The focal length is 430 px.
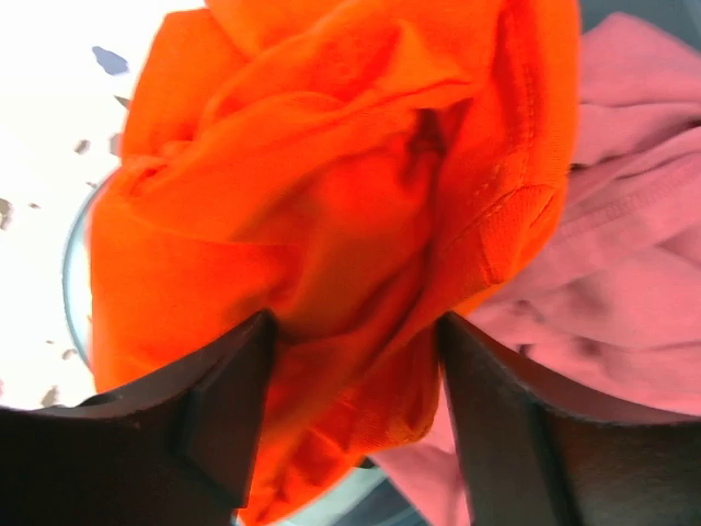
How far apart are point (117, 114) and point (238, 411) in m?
0.22

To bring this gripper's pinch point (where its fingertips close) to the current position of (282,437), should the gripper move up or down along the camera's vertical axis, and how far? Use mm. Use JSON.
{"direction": "down", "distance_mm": 38}

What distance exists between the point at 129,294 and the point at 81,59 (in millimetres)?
186

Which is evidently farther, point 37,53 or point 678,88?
point 37,53

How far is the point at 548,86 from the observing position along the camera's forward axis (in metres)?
0.11

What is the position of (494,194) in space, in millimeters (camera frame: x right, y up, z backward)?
(37, 21, -117)

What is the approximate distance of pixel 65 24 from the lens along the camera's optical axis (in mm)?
235

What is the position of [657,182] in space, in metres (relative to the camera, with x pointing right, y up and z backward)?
(0.104, 0.030, -0.148)

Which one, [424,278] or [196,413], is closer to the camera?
[196,413]

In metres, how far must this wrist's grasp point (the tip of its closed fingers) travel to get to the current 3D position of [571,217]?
0.09

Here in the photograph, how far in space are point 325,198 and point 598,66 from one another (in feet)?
0.38

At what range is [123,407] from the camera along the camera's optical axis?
6.8 centimetres

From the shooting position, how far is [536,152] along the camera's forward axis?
0.376 ft

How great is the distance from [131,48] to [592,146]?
24.5 cm

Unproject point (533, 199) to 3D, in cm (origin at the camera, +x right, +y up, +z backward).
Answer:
(4.7, 1.9, -11.4)

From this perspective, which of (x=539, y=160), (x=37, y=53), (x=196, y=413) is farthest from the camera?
(x=37, y=53)

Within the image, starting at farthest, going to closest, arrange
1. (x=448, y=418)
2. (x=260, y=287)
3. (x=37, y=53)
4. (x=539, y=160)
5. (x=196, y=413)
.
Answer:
(x=37, y=53), (x=448, y=418), (x=260, y=287), (x=539, y=160), (x=196, y=413)

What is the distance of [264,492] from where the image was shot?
15.7 cm

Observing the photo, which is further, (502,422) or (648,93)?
(648,93)

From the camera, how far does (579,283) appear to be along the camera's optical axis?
165 millimetres

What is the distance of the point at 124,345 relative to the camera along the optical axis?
136 millimetres

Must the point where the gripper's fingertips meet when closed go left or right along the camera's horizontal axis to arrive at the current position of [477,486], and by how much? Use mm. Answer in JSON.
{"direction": "right", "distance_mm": 30}

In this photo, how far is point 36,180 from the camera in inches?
9.79

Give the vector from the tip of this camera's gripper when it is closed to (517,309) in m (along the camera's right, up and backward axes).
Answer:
(0.069, 0.001, -0.035)

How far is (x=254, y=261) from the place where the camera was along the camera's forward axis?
13.5 cm

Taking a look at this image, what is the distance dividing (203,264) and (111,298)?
31mm

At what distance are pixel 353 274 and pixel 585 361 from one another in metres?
0.13
